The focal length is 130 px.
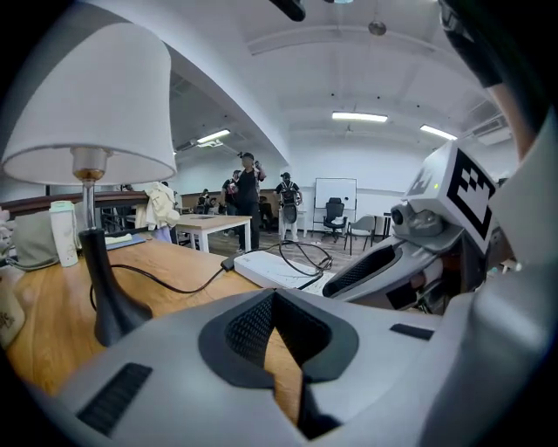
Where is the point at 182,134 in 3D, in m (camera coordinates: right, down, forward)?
(-3.106, -2.962, 3.281)

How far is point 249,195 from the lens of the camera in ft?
6.286

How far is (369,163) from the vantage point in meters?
3.195

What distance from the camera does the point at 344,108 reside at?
7.702ft

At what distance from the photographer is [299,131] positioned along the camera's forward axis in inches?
131.58

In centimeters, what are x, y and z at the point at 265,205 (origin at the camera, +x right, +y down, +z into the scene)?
(-33.2, -52.5, 376.2)

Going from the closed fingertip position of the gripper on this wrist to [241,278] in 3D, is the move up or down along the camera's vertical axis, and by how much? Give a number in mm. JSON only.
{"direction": "down", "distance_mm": 59}

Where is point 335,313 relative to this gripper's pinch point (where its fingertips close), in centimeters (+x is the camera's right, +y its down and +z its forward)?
(2.3, -0.5, -5.1)

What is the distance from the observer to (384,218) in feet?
10.555

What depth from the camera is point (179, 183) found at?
17.344 feet

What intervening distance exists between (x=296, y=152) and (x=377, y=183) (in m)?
2.615

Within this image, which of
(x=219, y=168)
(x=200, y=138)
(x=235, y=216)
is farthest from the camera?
(x=219, y=168)

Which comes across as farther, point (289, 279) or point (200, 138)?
point (200, 138)

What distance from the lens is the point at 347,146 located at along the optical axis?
3294mm

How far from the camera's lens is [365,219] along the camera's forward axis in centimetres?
214.1

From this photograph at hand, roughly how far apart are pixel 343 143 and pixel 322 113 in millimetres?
1160

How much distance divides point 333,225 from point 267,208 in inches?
74.81

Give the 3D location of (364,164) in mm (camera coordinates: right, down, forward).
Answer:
(2570, -1733, 3240)

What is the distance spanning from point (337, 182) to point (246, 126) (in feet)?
9.541

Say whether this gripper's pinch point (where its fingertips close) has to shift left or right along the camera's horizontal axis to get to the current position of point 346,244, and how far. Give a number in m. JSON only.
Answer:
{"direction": "right", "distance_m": 1.714}

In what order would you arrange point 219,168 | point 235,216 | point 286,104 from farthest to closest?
point 219,168 → point 286,104 → point 235,216

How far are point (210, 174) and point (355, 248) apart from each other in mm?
5491

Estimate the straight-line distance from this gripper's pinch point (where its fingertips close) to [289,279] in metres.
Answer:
0.107

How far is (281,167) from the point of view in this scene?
12.997ft

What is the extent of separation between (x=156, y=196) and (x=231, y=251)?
2030 millimetres

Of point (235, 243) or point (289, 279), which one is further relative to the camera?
point (235, 243)
